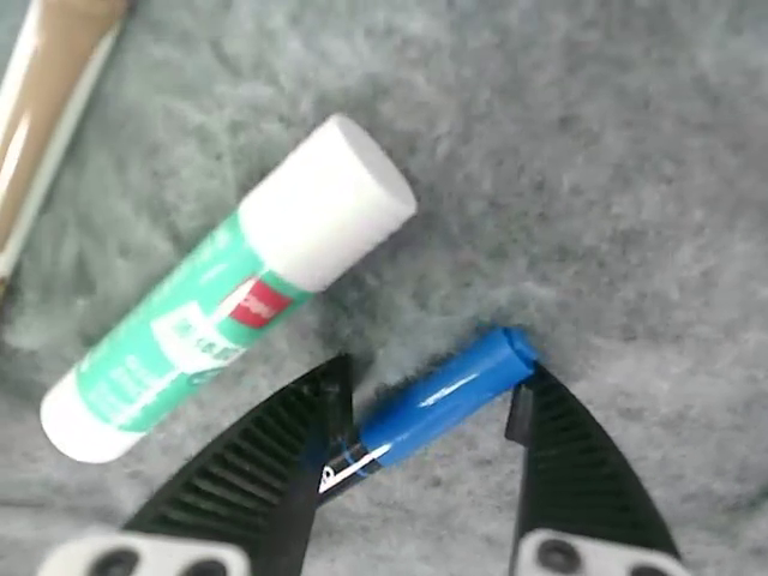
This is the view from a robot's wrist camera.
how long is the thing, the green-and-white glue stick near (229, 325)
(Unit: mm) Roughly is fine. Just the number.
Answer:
84
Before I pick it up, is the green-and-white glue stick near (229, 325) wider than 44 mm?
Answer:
No.
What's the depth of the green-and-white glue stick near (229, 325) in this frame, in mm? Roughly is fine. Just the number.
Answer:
92
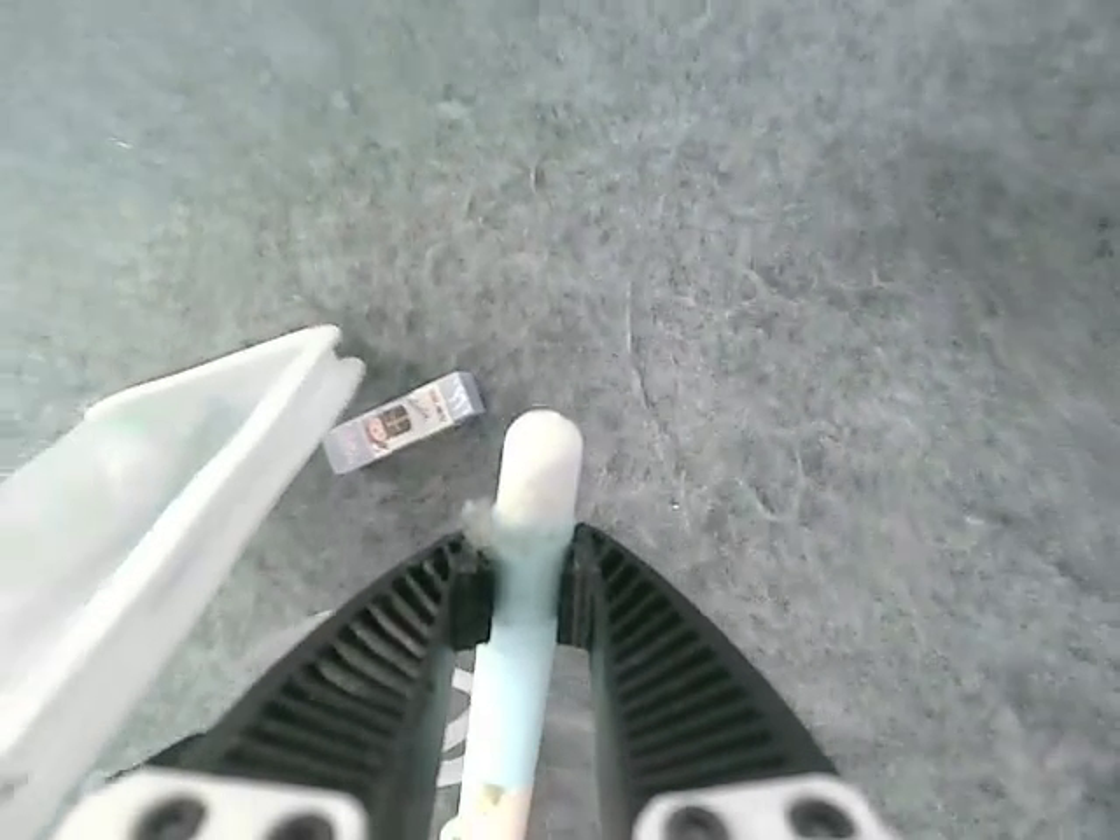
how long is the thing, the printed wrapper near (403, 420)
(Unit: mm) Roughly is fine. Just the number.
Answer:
65
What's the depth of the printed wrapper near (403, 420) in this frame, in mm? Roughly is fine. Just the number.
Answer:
293
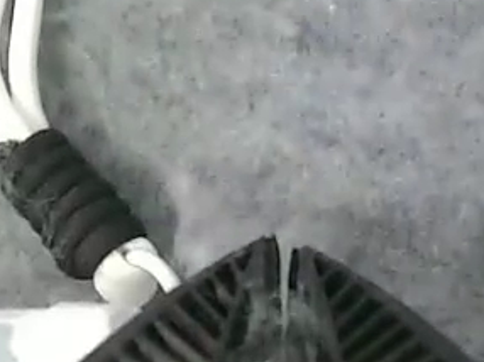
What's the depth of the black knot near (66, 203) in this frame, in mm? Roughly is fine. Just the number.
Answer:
150
